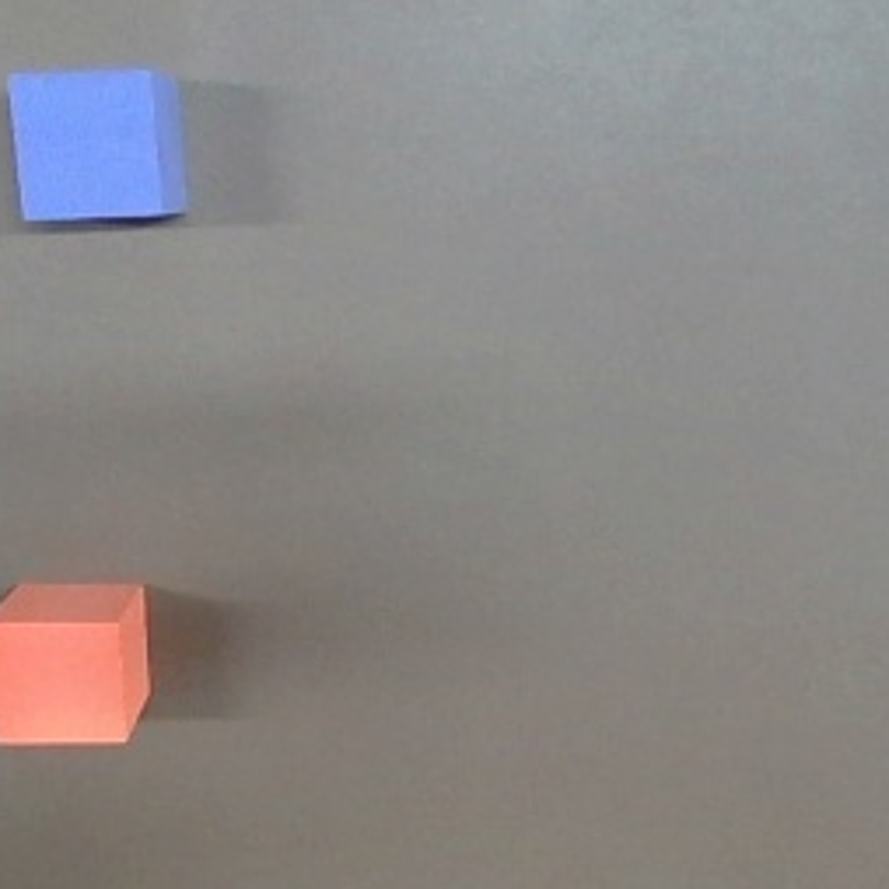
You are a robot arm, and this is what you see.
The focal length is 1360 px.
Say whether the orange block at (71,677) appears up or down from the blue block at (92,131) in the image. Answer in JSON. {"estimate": "down"}
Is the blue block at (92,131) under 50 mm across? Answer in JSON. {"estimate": false}
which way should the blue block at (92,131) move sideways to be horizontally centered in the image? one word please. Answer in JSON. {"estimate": "right"}
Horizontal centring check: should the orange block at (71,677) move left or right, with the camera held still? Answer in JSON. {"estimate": "right"}
